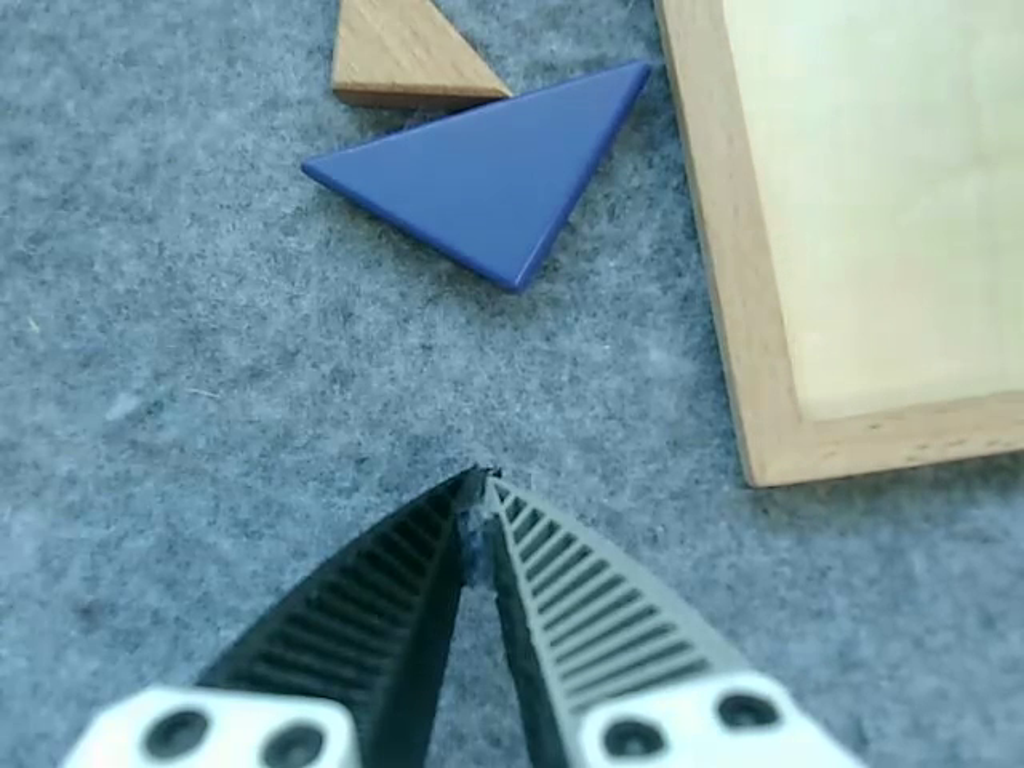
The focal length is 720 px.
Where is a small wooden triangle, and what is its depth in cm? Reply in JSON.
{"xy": [408, 48], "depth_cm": 13.2}
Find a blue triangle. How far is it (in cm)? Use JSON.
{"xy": [488, 168], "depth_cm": 12.7}
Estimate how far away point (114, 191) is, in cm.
14.5
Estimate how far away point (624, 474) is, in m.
0.131
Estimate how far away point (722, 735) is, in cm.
7.2
